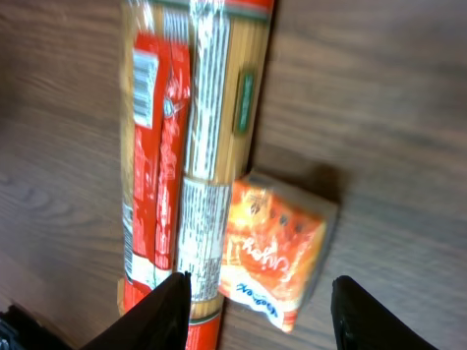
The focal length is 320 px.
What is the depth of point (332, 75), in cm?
14.9
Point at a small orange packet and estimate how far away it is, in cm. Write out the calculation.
Location: (280, 219)
Opposite edges: (226, 234), (317, 270)
Apparent size = √((317 - 226)² + (270 - 234)²) = 98 px
Actual size ≈ 5.1 cm
Distance = focal length × actual size / apparent size = 320 × 5.1 / 98 = 16.7 cm
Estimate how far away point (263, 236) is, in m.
0.162
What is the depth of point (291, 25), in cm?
15.1
